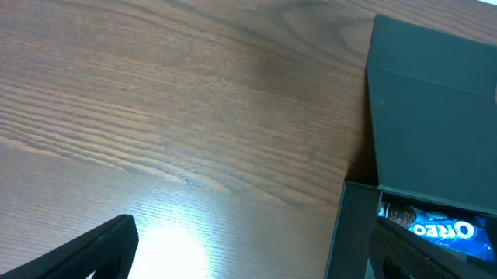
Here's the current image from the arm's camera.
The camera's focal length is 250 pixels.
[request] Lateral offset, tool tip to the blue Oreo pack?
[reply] right 25.6 cm
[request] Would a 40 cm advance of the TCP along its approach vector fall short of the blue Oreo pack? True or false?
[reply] false
